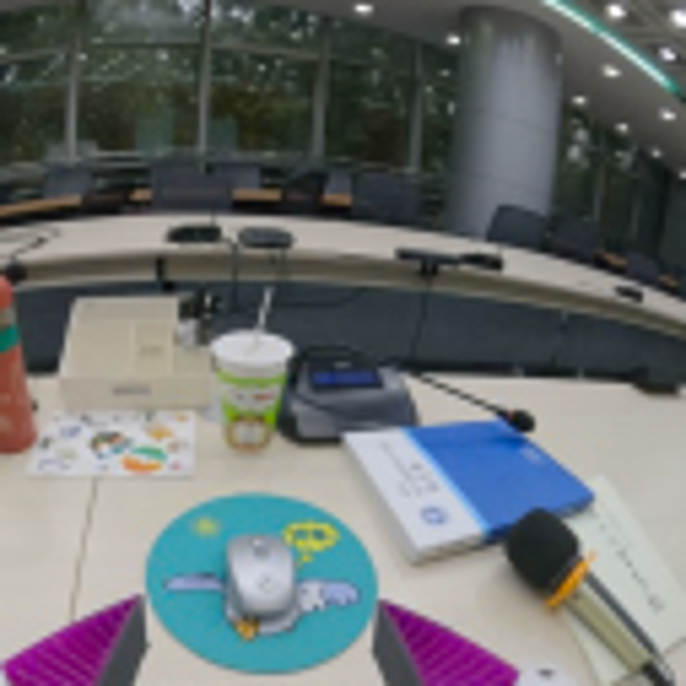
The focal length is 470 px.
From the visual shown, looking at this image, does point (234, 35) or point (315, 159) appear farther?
point (315, 159)

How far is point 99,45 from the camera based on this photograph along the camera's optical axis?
3.777 metres

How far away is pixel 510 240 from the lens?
3608 mm

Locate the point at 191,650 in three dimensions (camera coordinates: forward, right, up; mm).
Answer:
(304, -114, -243)

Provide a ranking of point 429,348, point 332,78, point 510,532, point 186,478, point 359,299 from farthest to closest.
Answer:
point 332,78, point 429,348, point 359,299, point 186,478, point 510,532

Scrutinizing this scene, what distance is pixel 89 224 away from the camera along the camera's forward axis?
6.724ft

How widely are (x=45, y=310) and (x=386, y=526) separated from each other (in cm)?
172.9

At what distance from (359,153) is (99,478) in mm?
5602

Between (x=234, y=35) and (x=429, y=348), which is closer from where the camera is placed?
(x=429, y=348)

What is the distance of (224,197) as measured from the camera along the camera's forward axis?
2615 mm

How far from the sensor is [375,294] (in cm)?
206.4

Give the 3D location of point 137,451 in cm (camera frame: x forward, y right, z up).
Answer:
(53.4, -25.2, -12.9)

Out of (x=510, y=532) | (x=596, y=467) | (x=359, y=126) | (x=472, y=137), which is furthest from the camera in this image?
(x=359, y=126)

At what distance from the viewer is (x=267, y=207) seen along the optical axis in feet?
12.968

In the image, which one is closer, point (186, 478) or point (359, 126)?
point (186, 478)

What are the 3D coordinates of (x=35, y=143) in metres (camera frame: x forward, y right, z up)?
(3.902, -3.060, 2.322)

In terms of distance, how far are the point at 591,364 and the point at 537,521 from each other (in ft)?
8.797

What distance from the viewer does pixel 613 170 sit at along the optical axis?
22.450 ft

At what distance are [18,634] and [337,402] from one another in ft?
1.601

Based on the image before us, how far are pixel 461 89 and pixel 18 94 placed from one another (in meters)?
4.408

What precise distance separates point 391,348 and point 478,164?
2.570 metres

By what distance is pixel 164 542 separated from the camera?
40.7 cm

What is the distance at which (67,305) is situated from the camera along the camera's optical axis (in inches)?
65.26
